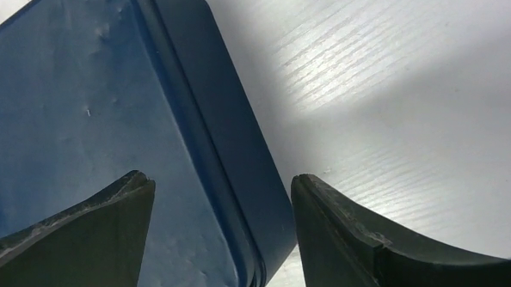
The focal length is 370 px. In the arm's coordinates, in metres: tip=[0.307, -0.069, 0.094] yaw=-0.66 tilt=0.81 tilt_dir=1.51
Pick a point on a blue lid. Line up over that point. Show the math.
Blue lid: at (59, 108)
Where the gripper would land: (295, 135)
Offset right in the image ≈ -0.107 m
Offset up in the image ≈ 0.018 m
Image right, in the arm's axes = (cos(yaw), sin(yaw)) = (cos(-0.66), sin(-0.66)) = (0.790, -0.613)
Image up, in the arm's axes = (-sin(yaw), cos(yaw)) = (0.613, 0.790)
Move = offset right × image right + offset up × image up = -0.107 × (0.790, -0.613) + 0.018 × (0.613, 0.790) = (-0.073, 0.080) m
Goal = tip + move = (0.307, -0.069) + (-0.073, 0.080) = (0.234, 0.011) m
Distance to move = √((-0.073)² + 0.080²) = 0.108 m
Lined up already (within 0.02 m)? 0.108 ≥ 0.02, so no
